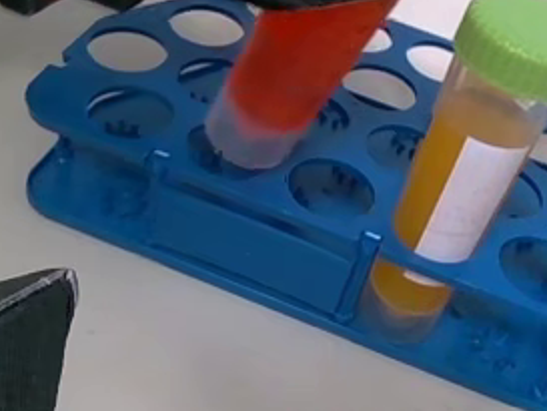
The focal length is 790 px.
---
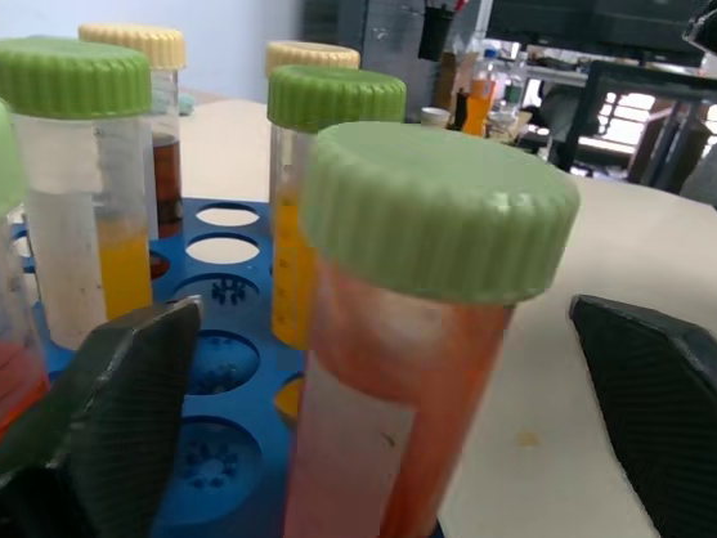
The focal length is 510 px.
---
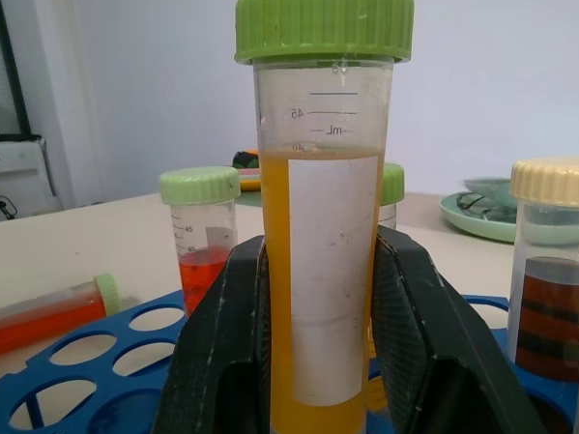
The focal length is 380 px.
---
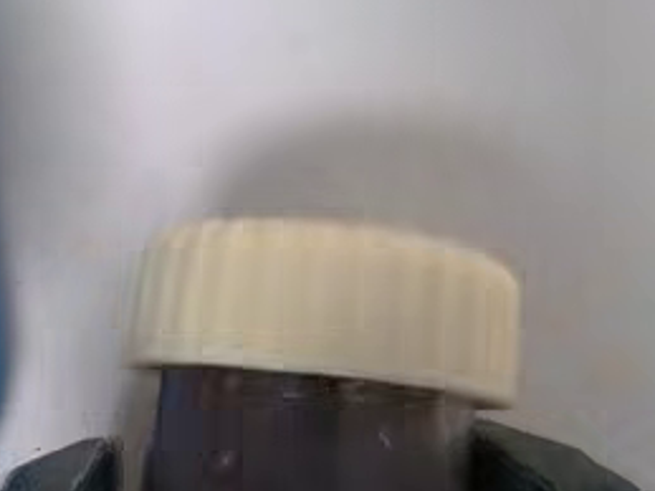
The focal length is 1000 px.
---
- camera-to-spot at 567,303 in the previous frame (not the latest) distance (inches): 5.2
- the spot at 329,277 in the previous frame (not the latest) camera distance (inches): 3.1
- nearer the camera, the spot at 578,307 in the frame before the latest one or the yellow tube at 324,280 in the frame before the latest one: yellow tube at 324,280 in the frame before the latest one
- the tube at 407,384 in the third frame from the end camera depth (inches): 2.7
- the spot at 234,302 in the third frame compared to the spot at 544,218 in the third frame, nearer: spot at 234,302 in the third frame
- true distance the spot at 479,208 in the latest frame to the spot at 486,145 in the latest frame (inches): 0.3
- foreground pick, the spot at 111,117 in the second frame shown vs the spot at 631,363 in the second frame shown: spot at 631,363 in the second frame shown
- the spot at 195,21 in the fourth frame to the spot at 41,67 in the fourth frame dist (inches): 0.7
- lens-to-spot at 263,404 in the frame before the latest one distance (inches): 2.4
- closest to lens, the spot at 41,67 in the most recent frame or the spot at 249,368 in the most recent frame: spot at 249,368 in the most recent frame
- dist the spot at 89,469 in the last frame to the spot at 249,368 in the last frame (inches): 0.7
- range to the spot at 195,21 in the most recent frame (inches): 4.6
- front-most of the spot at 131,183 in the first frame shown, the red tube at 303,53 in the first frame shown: red tube at 303,53 in the first frame shown
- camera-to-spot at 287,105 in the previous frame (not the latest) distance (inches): 2.9
